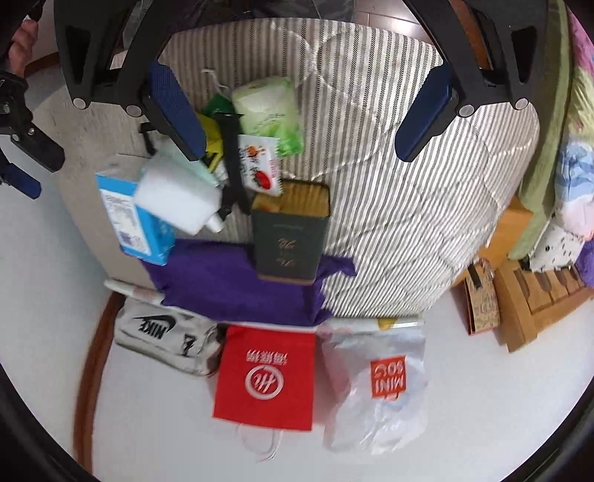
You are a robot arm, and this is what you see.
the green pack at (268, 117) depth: 0.183 meters.
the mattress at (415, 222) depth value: 0.289 meters.
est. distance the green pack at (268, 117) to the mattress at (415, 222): 0.234 meters.
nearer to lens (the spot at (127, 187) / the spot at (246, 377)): The spot at (127, 187).
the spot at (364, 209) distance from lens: 0.285 meters.
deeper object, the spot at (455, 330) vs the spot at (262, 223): The spot at (455, 330).
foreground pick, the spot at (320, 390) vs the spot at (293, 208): The spot at (293, 208).
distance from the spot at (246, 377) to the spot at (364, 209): 0.449 meters.
